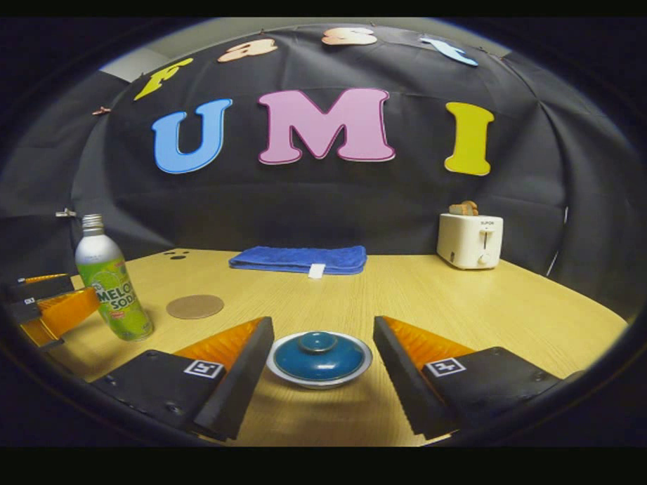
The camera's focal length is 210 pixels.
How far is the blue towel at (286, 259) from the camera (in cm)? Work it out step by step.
True span ≈ 34.9 cm
Edge pixels: (230, 260), (365, 259)
Span in the image = sqrt((365 - 230)^2 + (260 - 259)^2) = 135 px
Distance from the camera = focal length * true span / span in the image = 210 * 34.9 / 135 = 54.3 cm
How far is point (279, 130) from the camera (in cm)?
48.4
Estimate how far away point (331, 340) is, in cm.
14.4
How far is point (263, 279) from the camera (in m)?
0.44
